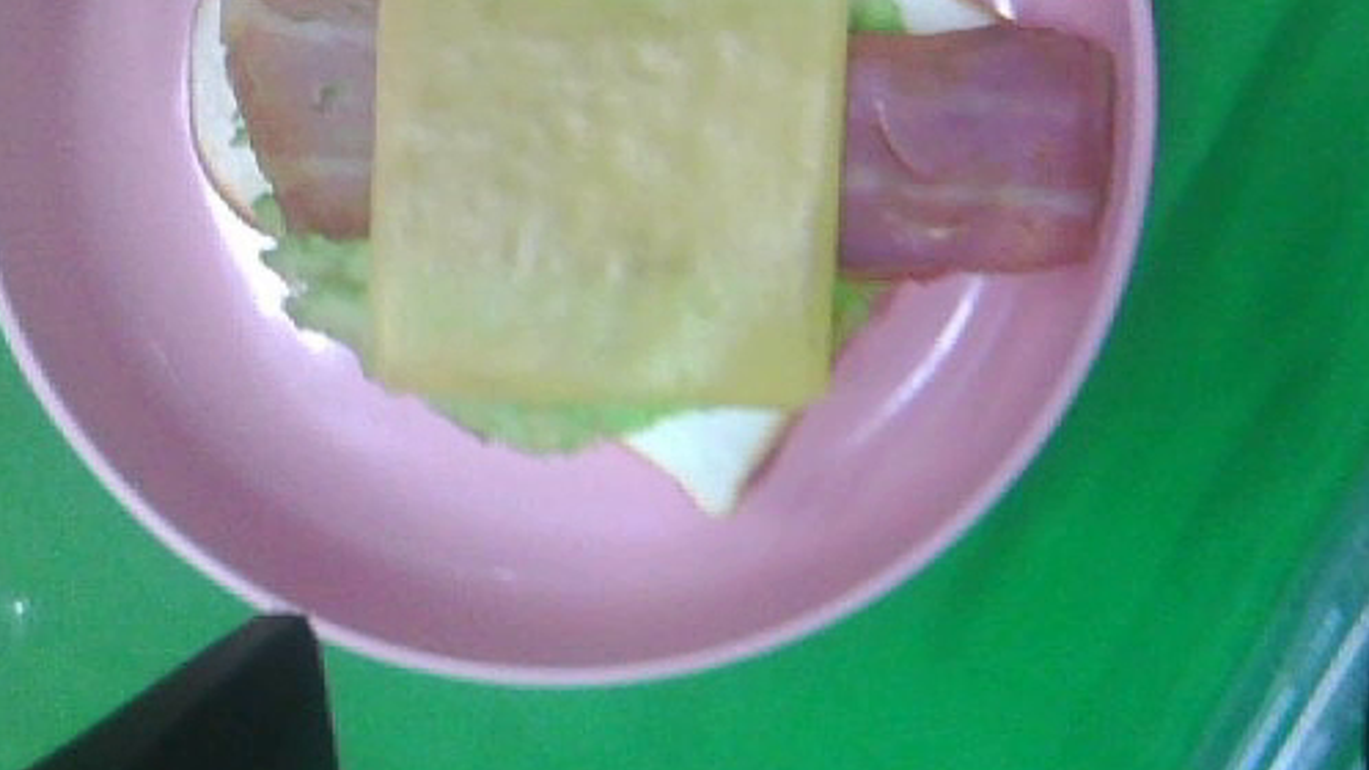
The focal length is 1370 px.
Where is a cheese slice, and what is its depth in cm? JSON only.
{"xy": [608, 169], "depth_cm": 23.8}
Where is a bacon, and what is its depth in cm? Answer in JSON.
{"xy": [980, 127], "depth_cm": 24.7}
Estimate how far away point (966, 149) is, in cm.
24.7
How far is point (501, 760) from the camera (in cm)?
29.0
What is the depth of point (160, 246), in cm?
26.1
